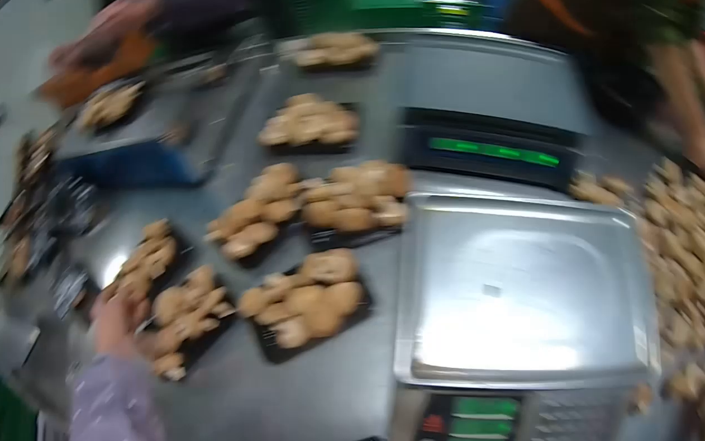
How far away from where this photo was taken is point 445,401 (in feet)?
1.148

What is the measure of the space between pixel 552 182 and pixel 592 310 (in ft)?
0.848

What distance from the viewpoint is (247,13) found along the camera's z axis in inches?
37.16

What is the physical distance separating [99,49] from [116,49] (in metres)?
0.057

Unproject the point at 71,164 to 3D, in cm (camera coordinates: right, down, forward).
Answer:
(-76.1, -18.4, 70.8)

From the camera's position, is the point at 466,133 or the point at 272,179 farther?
the point at 272,179

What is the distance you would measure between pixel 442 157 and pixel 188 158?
541 millimetres

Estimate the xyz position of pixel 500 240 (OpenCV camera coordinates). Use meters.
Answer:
(0.188, 0.022, 0.409)

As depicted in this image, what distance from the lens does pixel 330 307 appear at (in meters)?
0.474

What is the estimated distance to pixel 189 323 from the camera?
50.1 cm

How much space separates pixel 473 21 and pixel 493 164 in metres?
1.692

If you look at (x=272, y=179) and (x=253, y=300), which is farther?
(x=272, y=179)

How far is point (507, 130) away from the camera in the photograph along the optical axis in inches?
20.59

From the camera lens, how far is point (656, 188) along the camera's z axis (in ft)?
1.619

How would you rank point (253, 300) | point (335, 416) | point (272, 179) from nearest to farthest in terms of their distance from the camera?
point (335, 416)
point (253, 300)
point (272, 179)

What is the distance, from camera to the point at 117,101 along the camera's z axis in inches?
23.21

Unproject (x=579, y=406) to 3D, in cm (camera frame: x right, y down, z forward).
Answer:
(28.6, 21.8, 31.2)

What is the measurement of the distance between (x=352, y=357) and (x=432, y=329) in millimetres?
157

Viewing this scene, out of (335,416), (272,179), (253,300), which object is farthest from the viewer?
(272,179)

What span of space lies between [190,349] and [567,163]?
2.349 feet

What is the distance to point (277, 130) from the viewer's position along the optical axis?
66.4 cm

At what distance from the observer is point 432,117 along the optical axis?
53.8 centimetres
